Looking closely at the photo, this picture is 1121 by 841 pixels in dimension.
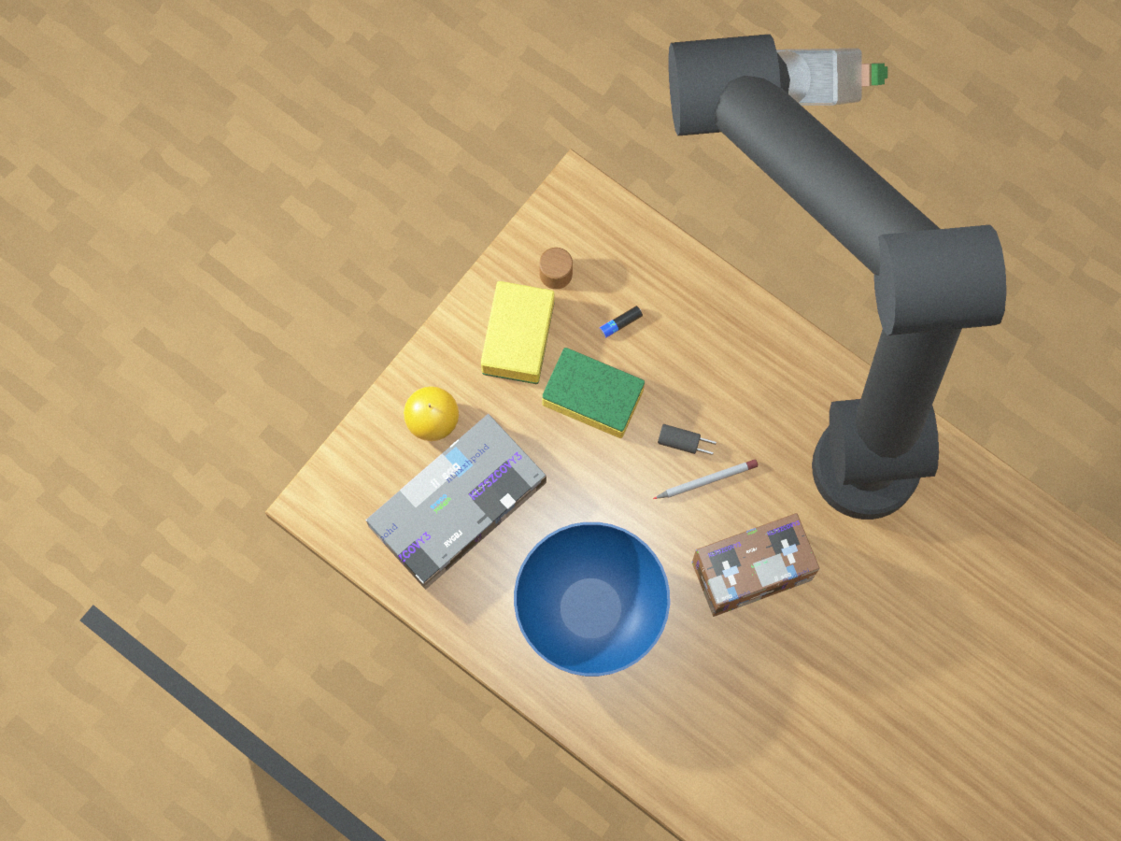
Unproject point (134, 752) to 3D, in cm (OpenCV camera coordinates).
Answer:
(-63.4, 49.4, 293.3)

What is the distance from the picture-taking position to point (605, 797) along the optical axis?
291.9 centimetres

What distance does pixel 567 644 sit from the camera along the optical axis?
214.1 centimetres

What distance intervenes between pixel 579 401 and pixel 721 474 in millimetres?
178

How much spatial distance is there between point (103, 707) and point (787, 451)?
1260 millimetres

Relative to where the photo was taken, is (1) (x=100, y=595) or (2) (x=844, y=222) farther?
(1) (x=100, y=595)

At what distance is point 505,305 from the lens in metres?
2.212

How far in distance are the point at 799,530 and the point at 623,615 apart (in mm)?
214

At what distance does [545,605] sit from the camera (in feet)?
7.057

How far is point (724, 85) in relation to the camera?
189.1 cm

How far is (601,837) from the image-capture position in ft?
9.525

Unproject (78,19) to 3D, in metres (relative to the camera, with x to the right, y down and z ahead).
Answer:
(-0.797, -0.662, 3.256)

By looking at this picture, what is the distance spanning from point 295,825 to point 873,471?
124.2cm

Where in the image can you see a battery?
[620, 321]

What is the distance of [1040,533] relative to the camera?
2.185 meters

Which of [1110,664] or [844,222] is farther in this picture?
[1110,664]

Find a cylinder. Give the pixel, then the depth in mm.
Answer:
(556, 268), 2225 mm

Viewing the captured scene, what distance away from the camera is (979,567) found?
7.135ft
